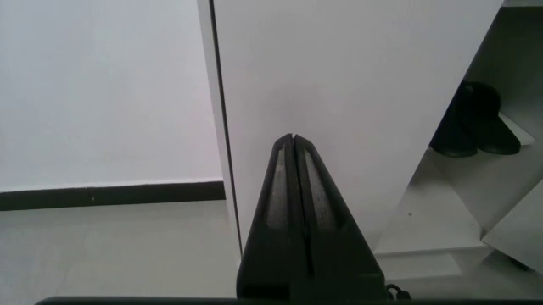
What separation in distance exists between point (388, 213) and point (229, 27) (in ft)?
1.174

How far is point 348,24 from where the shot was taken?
22.9 cm

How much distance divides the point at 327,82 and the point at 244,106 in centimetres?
8.2

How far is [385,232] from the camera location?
581 mm

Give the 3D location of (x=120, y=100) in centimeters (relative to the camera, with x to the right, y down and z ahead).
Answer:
(-32.2, -11.9, 58.7)

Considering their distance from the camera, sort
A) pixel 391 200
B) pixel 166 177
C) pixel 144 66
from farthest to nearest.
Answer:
pixel 166 177 > pixel 144 66 > pixel 391 200

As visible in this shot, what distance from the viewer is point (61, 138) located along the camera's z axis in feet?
2.105

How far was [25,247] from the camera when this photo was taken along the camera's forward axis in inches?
27.89

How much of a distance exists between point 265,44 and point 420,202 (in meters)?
0.570

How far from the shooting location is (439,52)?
0.845 ft

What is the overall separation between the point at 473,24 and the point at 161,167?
68.5cm

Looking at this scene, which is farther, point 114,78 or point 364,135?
point 114,78

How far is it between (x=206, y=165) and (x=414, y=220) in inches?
20.18

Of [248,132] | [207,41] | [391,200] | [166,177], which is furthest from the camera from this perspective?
[166,177]

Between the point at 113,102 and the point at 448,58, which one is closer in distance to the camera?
the point at 448,58

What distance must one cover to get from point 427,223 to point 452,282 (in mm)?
197

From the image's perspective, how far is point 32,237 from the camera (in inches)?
28.59

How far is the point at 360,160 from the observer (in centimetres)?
34.2

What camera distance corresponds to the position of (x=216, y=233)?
0.738 metres

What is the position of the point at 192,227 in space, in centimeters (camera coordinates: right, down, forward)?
(-21.4, 19.3, 74.9)

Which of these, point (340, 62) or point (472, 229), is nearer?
point (340, 62)

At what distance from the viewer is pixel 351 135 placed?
31.2 cm

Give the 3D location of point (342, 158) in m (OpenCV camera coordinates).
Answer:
(0.085, 0.002, 0.335)
